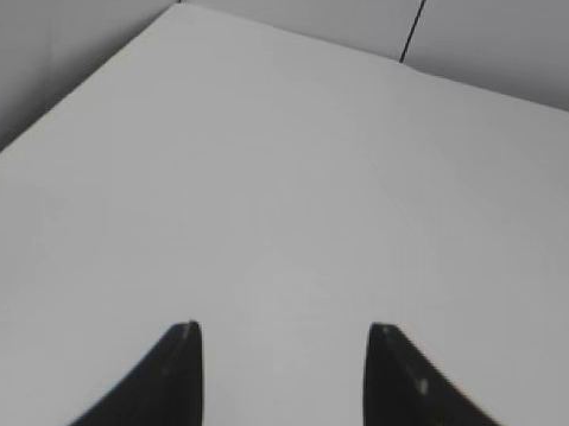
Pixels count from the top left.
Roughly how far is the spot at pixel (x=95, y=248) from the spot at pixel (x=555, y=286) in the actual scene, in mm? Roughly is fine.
~327 mm.

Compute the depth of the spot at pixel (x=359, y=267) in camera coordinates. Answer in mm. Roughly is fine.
~396 mm.

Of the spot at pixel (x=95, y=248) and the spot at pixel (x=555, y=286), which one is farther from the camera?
The spot at pixel (x=555, y=286).

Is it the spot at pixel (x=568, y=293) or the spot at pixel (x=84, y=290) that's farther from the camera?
The spot at pixel (x=568, y=293).

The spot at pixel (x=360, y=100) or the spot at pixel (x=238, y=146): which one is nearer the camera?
The spot at pixel (x=238, y=146).

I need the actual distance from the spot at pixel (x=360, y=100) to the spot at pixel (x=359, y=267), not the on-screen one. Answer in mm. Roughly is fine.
~282 mm.

